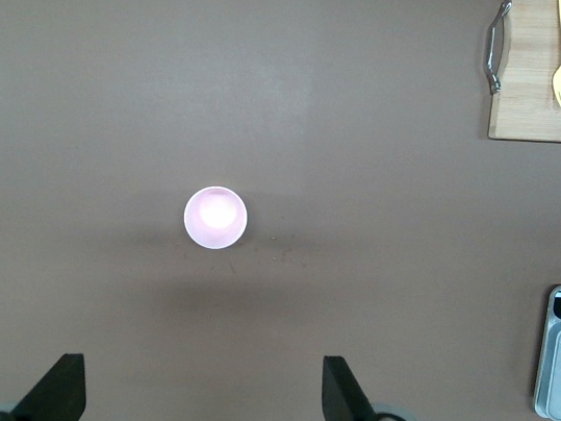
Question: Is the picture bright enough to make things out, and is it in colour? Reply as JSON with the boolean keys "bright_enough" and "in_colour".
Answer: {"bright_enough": true, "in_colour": true}

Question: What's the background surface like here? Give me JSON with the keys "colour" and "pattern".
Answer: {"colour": "greyish brown", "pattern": "plain"}

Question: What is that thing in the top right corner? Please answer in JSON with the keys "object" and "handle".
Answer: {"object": "light wooden board or tray", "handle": "shiny metal"}

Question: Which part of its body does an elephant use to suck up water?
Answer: An elephant sucks up water with its trunk.

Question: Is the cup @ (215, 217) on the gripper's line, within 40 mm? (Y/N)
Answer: Y

